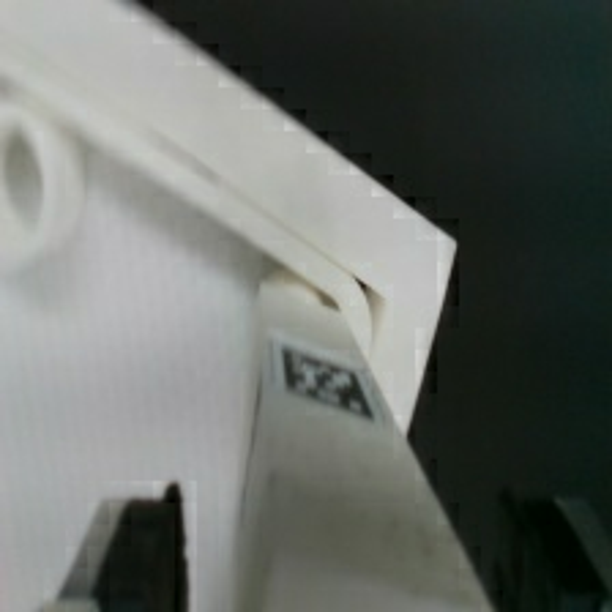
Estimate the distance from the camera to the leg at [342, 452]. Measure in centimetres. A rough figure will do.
7 centimetres
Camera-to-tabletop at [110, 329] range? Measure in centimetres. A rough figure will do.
17 centimetres
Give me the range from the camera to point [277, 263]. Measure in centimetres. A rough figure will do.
18 centimetres
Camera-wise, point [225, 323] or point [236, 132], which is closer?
Point [236, 132]
